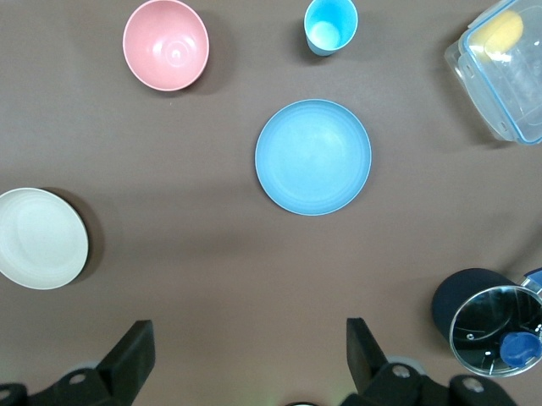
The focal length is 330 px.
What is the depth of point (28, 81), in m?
0.585
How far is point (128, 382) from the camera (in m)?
0.122
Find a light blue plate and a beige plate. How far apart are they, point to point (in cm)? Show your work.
Light blue plate: pixel (313, 156), depth: about 58.7 cm
Beige plate: pixel (34, 238), depth: about 61.8 cm
Gap across the image: about 54.9 cm
Depth gap = 61.8 - 58.7 = 3.1 cm
Distance = sqrt(gap across the image^2 + depth gap^2) = sqrt(54.9^2 + 3.1^2) = 55.0 cm
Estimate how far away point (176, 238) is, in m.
0.629
